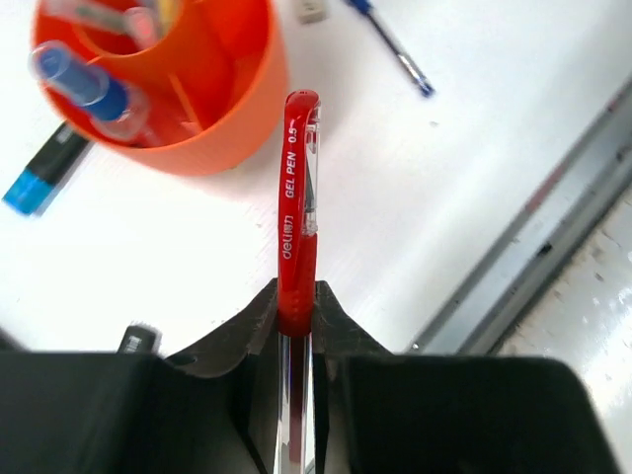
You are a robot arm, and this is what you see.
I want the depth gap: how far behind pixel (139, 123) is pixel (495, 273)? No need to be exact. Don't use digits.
Nine centimetres
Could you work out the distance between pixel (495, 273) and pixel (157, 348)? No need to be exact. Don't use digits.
Twenty-seven centimetres
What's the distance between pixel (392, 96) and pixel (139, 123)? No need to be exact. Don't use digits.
Nineteen centimetres
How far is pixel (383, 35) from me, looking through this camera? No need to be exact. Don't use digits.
Thirty-one centimetres
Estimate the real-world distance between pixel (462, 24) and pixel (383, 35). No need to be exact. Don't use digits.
Six centimetres
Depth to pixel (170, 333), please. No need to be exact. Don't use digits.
Thirty-one centimetres
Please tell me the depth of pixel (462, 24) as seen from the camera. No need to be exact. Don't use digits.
Thirty centimetres
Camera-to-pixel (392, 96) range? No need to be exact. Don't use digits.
Thirty centimetres
